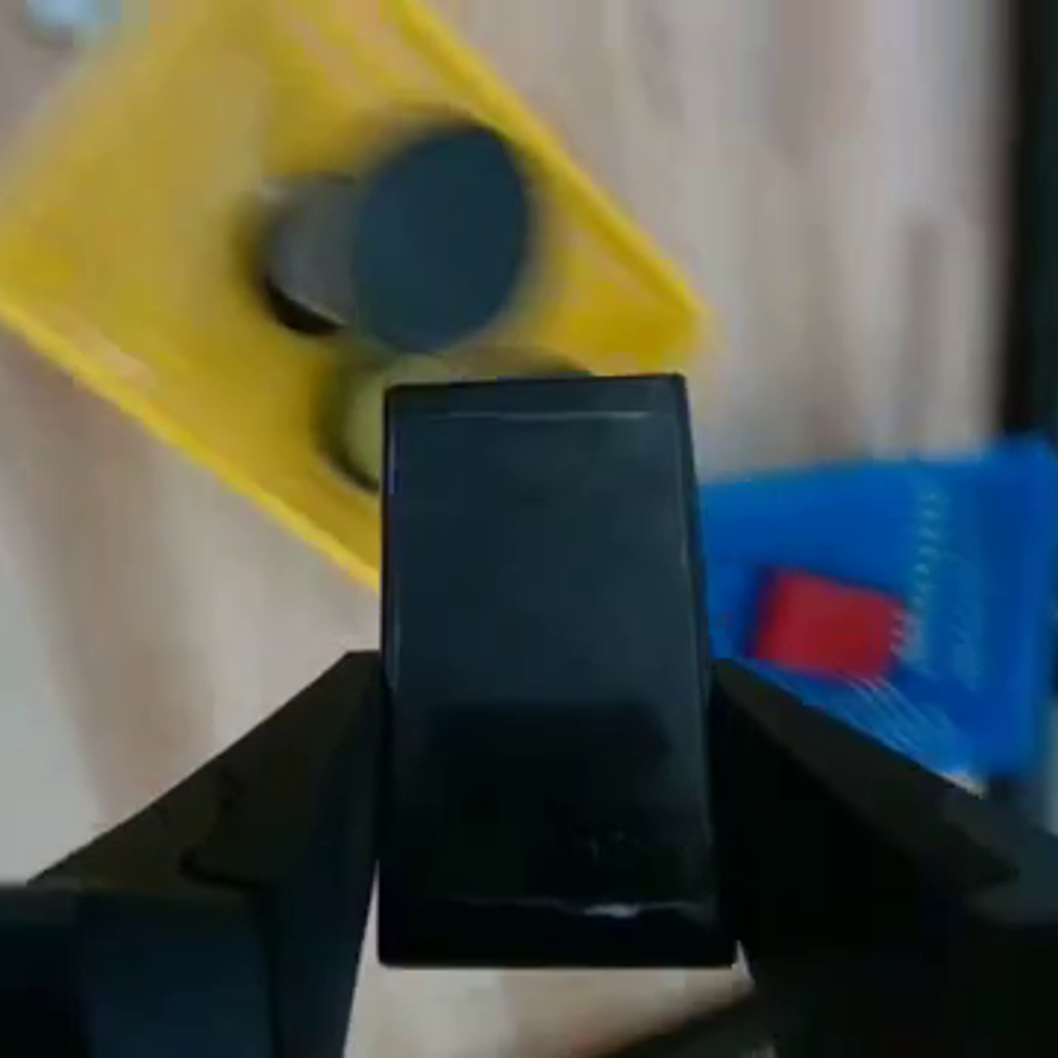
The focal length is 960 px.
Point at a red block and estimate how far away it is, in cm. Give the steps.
Pixel: (824, 633)
Edges: (817, 675), (836, 583)
Apparent size = sqrt((836 - 817)**2 + (675 - 583)**2) = 94 px
True size ~ 3.5 cm
Distance from the camera = focal length * true size / apparent size = 960 * 3.5 / 94 = 35.7 cm
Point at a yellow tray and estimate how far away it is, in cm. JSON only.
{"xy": [224, 101], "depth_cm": 25.3}
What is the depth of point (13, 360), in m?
0.250
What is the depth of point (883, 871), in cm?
6.6
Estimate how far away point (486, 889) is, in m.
0.090
